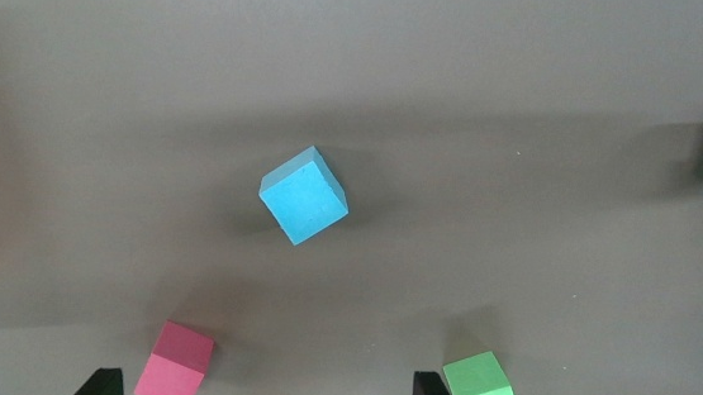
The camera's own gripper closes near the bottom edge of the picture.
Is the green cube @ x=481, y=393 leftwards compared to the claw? nope
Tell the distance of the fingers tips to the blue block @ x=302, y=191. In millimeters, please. Approximately 279mm.
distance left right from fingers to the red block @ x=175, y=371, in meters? Looks like 0.121m to the left.
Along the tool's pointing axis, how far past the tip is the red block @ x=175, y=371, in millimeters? Looks like 330mm.
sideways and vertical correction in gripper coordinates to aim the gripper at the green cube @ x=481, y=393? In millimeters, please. Shift 200mm to the right and 176mm down.
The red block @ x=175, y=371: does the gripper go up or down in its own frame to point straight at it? Move down.
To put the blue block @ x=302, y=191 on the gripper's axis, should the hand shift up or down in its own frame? It's up in the gripper's frame.
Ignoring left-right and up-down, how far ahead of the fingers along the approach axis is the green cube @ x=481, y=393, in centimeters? 33.8cm in the pointing direction.
